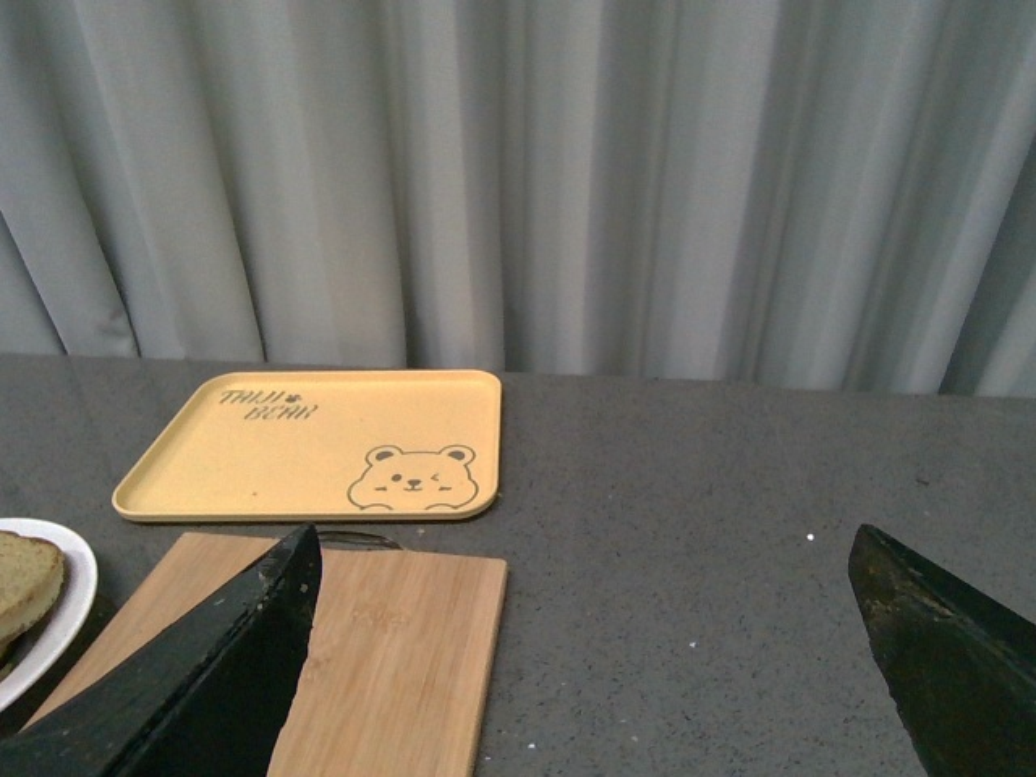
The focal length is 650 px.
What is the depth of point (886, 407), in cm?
65.7
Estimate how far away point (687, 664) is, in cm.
39.2
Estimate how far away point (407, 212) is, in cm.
67.3
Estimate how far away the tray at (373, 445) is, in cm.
59.0
